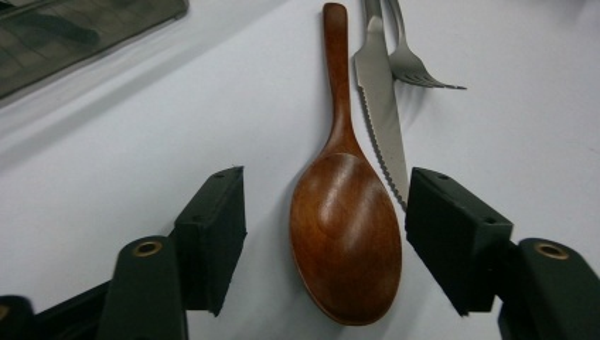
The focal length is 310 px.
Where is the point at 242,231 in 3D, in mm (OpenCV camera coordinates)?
(-19, 21, 103)

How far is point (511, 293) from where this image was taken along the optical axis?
0.198ft

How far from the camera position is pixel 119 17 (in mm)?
150

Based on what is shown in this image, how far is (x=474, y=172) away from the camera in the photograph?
0.150m

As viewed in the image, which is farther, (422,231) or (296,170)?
(296,170)

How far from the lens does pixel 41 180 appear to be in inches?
4.59

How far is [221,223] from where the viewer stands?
0.074m

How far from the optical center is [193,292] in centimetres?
6.8

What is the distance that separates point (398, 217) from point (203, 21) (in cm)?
15.4

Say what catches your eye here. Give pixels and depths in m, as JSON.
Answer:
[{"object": "knife", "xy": [379, 106], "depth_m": 0.159}, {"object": "wooden spoon", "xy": [347, 218], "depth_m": 0.093}]

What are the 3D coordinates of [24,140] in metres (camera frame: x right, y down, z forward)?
(-0.112, -0.012, 0.124)

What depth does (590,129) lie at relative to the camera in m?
0.179

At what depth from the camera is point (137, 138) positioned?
13.2cm

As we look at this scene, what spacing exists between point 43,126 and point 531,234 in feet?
0.712

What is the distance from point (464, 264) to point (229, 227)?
2.24 inches

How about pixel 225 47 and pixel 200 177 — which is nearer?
pixel 200 177

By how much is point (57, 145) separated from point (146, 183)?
0.042 meters

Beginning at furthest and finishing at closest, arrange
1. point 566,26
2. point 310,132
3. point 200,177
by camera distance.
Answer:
1. point 566,26
2. point 310,132
3. point 200,177
